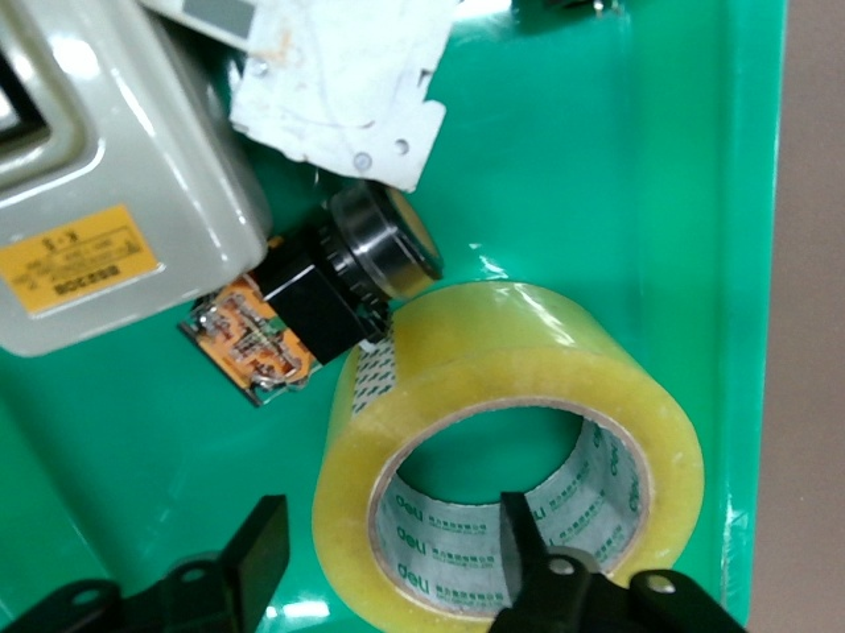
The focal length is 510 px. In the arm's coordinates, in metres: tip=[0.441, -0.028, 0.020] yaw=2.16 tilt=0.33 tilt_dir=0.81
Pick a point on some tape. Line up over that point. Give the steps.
Tape: at (412, 559)
Where the gripper would land: (394, 515)
Offset right in the image: about 0.004 m
Offset up in the image: about -0.015 m
Image right, in the arm's axes = (cos(yaw), sin(yaw)) = (cos(2.16), sin(2.16)) = (-0.556, 0.831)
Image up, in the arm's axes = (-sin(yaw), cos(yaw)) = (-0.831, -0.556)
Move = offset right * image right + offset up * image up = 0.004 * (-0.556, 0.831) + (-0.015) * (-0.831, -0.556) = (0.010, 0.012) m
Goal = tip + move = (0.441, -0.028) + (0.010, 0.012) = (0.451, -0.016) m
Length of the move = sqrt(0.010^2 + 0.012^2) = 0.016 m
Lined up before the move (within 0.02 m)? 0.016 < 0.02, so yes
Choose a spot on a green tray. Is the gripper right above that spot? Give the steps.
Green tray: at (600, 172)
Where the gripper would land: (394, 515)
Offset right in the image: about 0.066 m
Offset up in the image: about 0.101 m
Image right, in the arm's axes = (cos(yaw), sin(yaw)) = (cos(2.16), sin(2.16)) = (-0.556, 0.831)
Image up, in the arm's axes = (-sin(yaw), cos(yaw)) = (-0.831, -0.556)
Move = offset right * image right + offset up * image up = 0.066 * (-0.556, 0.831) + 0.101 * (-0.831, -0.556) = (-0.121, -0.001) m
Goal = tip + move = (0.441, -0.028) + (-0.121, -0.001) = (0.320, -0.029) m
Length of the move = sqrt((-0.121)^2 + (-0.001)^2) = 0.121 m
Lined up (within 0.02 m)? 0.121 >= 0.02, so no
